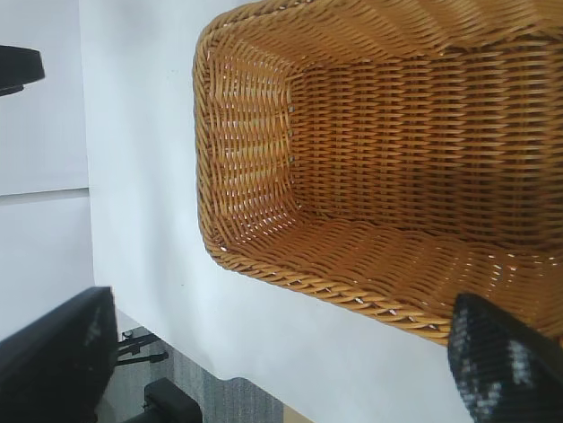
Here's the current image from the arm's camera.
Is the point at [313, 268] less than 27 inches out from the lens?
Yes
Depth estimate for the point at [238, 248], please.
14.4 inches
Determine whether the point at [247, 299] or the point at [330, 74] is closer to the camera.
The point at [330, 74]
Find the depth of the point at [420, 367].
13.3 inches
